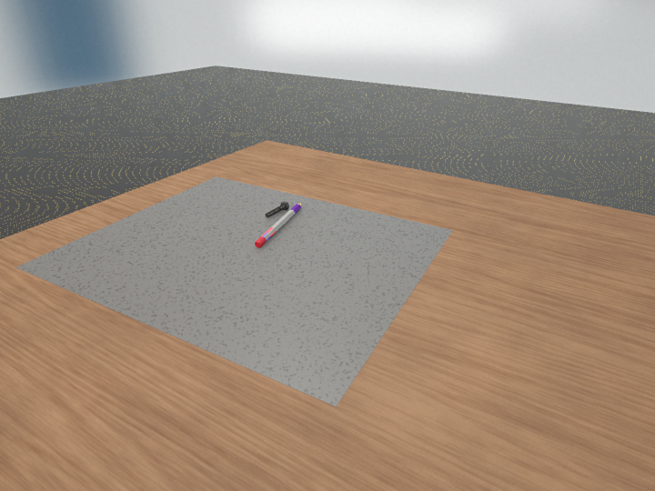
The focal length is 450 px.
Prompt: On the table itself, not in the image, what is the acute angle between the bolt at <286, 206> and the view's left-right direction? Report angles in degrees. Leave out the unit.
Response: 57

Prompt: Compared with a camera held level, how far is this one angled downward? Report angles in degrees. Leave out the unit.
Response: 29

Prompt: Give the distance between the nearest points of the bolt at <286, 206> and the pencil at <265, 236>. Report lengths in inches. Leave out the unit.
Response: 0.2

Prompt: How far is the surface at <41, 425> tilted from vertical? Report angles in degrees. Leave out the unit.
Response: 90

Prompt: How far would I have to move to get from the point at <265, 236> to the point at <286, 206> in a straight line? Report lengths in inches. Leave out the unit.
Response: 3.3

